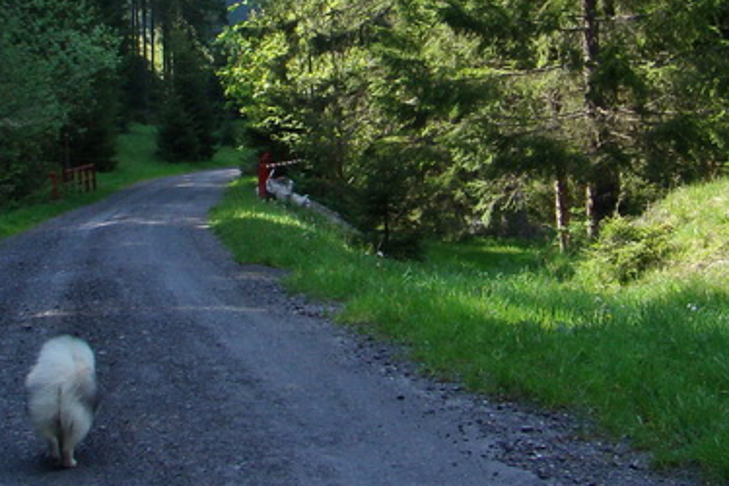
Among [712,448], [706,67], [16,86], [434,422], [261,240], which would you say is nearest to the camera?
[712,448]

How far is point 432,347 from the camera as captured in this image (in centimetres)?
921

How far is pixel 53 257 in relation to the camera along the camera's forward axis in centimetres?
1755

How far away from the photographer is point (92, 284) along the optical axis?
46.7 ft

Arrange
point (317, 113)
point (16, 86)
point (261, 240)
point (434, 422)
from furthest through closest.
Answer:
point (16, 86), point (317, 113), point (261, 240), point (434, 422)

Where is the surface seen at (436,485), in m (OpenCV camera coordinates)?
(0.42, 1.39, 6.08)

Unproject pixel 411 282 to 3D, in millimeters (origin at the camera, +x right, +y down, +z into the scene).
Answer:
(562, 452, 12241)

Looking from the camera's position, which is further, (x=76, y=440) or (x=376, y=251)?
(x=376, y=251)

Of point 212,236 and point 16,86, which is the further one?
point 16,86

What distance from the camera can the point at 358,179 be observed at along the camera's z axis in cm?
1851

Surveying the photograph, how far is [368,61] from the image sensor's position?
71.6ft

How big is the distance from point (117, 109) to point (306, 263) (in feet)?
124

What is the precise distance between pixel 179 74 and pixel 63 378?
48.8 m

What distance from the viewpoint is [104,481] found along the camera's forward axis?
640 cm

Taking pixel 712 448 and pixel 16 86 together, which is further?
pixel 16 86

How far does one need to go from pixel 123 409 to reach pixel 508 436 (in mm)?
3023

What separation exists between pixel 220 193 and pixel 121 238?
12879 mm

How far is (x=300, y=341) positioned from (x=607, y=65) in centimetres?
689

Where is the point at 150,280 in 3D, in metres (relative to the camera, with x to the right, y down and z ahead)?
(-3.07, 0.51, 14.50)

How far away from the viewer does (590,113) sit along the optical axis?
15190 millimetres

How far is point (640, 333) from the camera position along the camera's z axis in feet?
28.3

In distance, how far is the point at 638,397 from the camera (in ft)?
23.5

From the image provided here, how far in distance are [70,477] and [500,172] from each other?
33.8 feet
